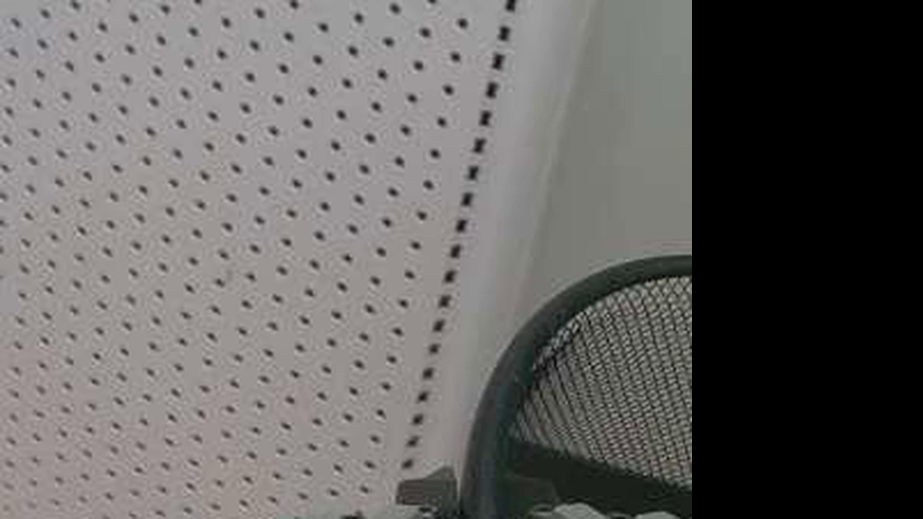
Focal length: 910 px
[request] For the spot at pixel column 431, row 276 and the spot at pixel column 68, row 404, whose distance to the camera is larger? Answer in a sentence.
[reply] The spot at pixel column 68, row 404 is farther.
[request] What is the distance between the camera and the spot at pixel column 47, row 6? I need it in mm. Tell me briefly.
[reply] 500 mm or so.
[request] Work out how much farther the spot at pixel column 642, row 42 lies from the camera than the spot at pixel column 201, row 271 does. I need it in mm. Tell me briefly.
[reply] 395 mm.
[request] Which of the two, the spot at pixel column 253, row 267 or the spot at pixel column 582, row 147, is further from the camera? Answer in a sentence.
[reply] I'd go with the spot at pixel column 582, row 147.
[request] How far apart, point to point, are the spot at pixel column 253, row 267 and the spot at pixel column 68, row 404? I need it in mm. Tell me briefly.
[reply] Straight line: 154 mm.
